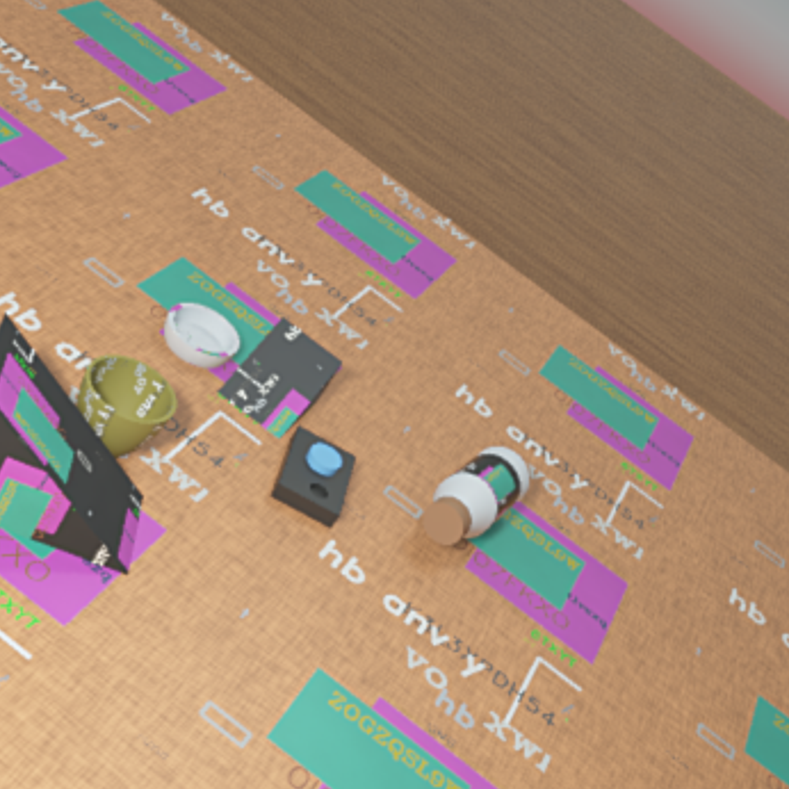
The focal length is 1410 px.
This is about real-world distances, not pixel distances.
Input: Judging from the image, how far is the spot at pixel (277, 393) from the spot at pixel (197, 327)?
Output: 8 centimetres.
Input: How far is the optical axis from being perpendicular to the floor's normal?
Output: 31°.
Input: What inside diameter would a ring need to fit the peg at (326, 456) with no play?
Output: 2 centimetres.
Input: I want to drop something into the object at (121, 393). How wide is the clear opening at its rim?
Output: 5 centimetres.
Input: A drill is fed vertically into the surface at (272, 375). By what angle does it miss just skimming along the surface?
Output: 58°.
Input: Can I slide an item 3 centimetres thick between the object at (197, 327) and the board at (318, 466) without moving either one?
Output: Yes.
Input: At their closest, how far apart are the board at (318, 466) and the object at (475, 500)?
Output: 5 centimetres.
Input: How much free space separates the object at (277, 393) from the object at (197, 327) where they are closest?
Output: 1 centimetre.
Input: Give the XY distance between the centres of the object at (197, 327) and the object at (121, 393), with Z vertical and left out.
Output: 14 centimetres.
